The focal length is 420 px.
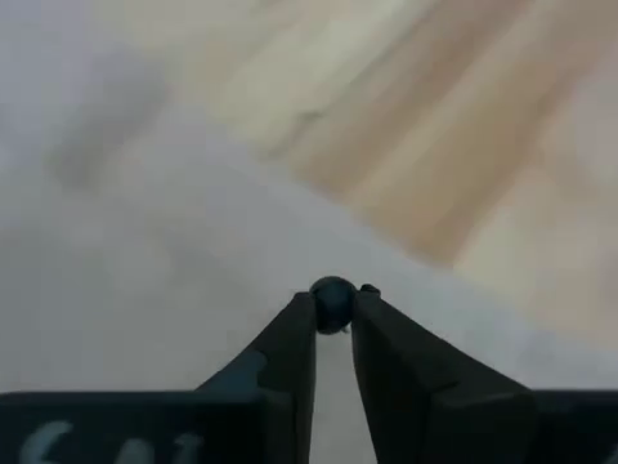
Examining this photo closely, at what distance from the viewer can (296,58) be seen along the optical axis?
159 millimetres

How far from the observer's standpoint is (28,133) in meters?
0.116

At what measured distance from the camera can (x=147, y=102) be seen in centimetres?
13.5

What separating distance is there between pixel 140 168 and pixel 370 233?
0.080m

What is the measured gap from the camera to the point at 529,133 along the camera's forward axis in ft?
0.621

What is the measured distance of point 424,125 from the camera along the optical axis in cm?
17.1

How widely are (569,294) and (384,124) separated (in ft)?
0.340

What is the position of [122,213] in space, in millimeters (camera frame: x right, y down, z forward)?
(-55, -5, 120)

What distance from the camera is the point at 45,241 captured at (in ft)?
0.365

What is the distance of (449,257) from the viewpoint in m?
0.160

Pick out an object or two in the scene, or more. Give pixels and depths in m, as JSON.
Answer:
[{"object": "small dark berry", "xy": [330, 306], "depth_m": 0.102}]

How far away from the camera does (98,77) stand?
0.129m

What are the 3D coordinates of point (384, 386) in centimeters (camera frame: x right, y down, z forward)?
(1.4, 2.9, 7.8)

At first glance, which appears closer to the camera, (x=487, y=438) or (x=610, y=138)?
(x=487, y=438)

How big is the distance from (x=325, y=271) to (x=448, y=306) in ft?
0.164

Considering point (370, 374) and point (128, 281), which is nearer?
point (370, 374)

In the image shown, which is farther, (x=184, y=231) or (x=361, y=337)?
(x=184, y=231)

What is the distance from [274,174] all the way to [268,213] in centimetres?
1.5
